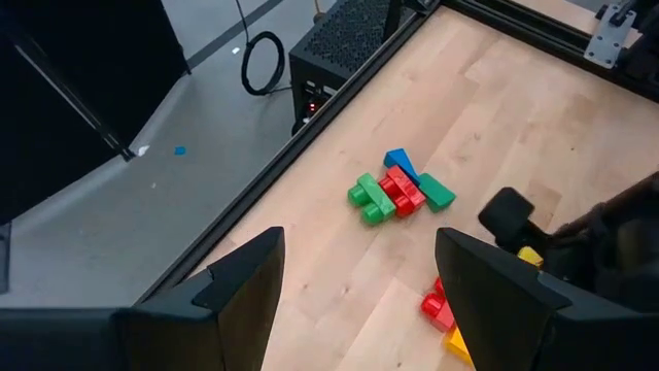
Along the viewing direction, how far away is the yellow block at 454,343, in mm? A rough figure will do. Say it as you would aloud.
three hundred sixty-five millimetres
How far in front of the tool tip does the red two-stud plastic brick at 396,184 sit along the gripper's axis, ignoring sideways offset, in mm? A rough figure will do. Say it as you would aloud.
three hundred twenty-three millimetres
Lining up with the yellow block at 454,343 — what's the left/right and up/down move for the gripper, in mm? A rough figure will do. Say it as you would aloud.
right: one hundred twenty-four millimetres and down: two hundred twenty-nine millimetres
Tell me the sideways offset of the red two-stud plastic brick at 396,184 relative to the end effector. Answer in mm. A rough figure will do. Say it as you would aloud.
right: seventy-five millimetres
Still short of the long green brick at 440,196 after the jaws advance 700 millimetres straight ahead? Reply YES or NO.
NO
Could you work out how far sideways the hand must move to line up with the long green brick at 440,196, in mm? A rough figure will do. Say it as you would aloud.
right: one hundred thirty-five millimetres
